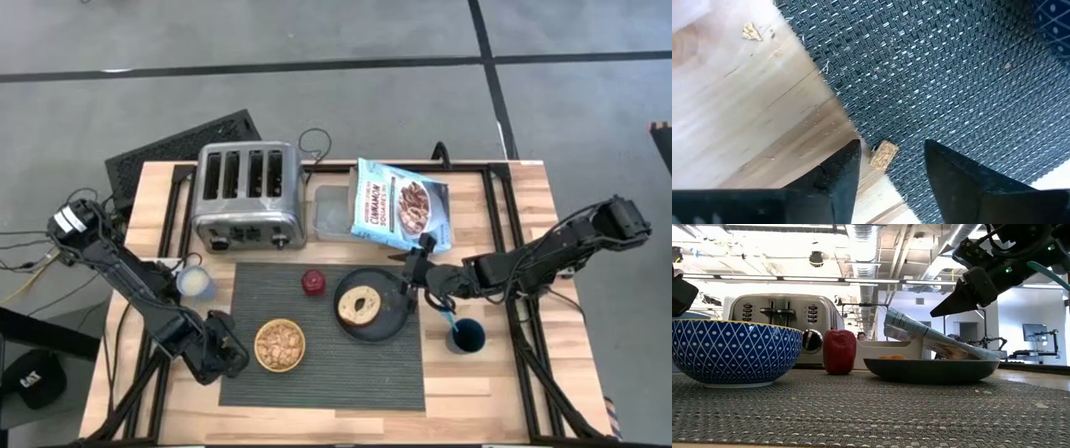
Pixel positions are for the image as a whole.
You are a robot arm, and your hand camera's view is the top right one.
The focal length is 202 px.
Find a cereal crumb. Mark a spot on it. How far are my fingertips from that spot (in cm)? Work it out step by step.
Where the fingertips would meet: at (891, 149), depth ≈ 11.0 cm
Cereal crumb: at (884, 154), depth ≈ 12.6 cm
Ahead = object depth - fingertip depth = 12.6 - 11.0 = 1.6 cm
Right of the fingertips ≈ -0.3 cm
Down from the fingertips ≈ 0.6 cm
Distance = √(ahead² + right² + down²) = √(1.6² + (-0.3)² + 0.6²) = 1.7 cm
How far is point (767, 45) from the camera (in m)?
0.094
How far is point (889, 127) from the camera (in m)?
0.122
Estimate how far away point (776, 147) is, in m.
0.113
